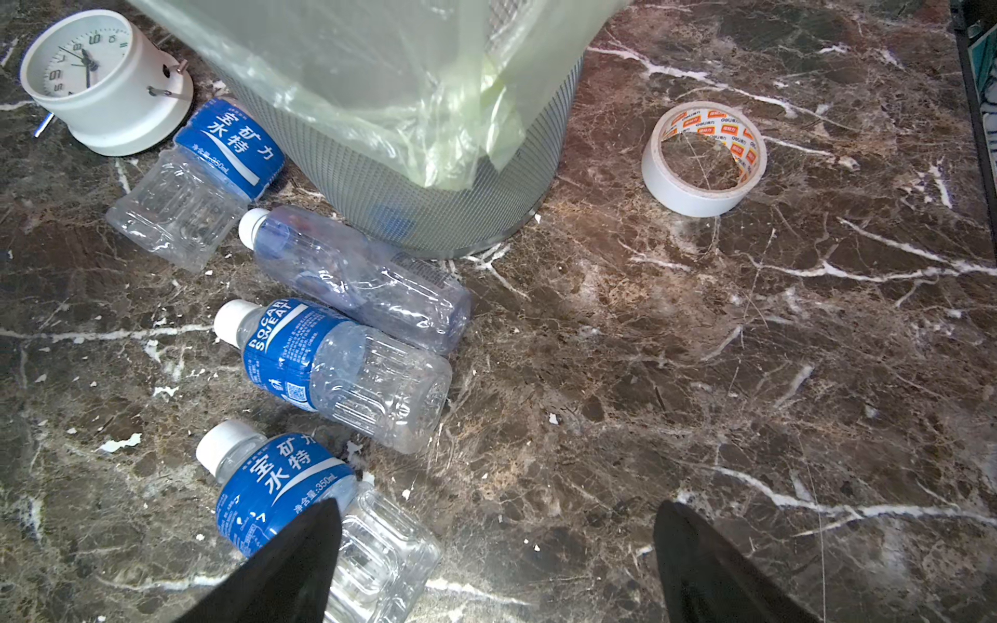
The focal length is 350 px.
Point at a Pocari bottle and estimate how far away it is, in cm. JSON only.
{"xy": [320, 360], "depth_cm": 21.1}
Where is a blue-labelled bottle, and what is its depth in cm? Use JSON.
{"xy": [275, 474], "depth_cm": 19.5}
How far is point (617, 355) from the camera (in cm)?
26.6
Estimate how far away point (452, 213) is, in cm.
23.0
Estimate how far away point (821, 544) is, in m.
0.226
